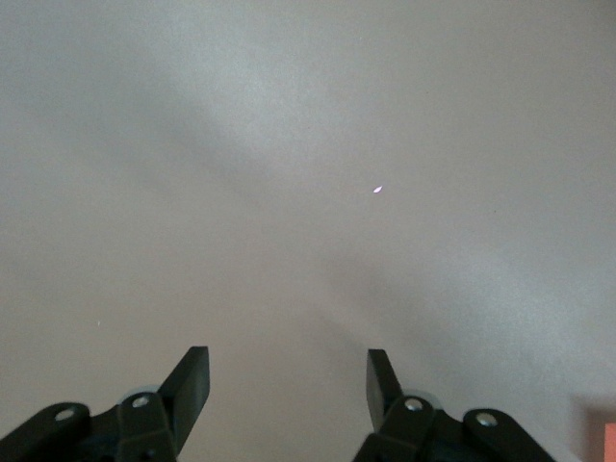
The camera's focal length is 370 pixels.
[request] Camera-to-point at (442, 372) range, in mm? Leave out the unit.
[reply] 371
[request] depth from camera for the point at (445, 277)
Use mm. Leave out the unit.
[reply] 359
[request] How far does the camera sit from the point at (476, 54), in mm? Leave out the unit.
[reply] 331
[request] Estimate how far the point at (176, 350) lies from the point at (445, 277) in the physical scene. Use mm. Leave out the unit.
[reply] 285
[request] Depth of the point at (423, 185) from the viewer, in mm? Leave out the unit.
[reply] 350
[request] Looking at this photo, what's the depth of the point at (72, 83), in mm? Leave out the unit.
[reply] 365
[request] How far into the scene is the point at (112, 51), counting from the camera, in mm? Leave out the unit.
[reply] 358
